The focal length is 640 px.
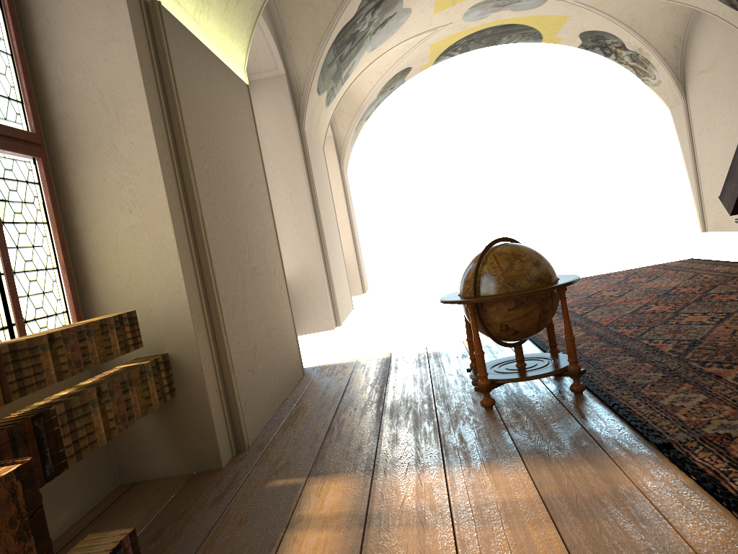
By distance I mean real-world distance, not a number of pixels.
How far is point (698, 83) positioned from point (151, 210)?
19158 millimetres

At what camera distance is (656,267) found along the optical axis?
1342cm

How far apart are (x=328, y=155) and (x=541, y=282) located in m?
16.0

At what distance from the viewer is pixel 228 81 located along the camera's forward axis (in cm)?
753

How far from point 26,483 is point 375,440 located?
411 centimetres

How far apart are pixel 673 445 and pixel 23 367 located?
3810 mm

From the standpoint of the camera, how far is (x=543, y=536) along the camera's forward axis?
323 centimetres

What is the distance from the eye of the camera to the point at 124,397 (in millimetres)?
4407

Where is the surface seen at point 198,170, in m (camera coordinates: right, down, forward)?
(-1.54, -1.08, 5.78)

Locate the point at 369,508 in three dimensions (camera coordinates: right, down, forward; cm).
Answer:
(0, 135, 396)

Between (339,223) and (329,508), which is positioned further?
(339,223)

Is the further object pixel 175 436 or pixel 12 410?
pixel 175 436

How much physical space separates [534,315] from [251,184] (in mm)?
3911

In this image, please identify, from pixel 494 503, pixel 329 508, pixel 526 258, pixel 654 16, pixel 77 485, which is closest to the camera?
pixel 494 503

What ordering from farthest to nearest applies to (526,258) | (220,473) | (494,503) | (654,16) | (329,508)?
(654,16), (526,258), (220,473), (329,508), (494,503)

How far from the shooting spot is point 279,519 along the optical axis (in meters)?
4.04

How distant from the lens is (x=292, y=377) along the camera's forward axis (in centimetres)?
808

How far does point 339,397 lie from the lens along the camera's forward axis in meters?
7.04

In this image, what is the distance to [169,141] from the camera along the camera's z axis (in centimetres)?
540

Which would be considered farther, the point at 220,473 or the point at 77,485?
the point at 220,473

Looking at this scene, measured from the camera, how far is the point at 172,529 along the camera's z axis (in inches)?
166

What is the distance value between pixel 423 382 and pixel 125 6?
457cm

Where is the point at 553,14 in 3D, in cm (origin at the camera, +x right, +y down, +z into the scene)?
(551, -822, 1912)
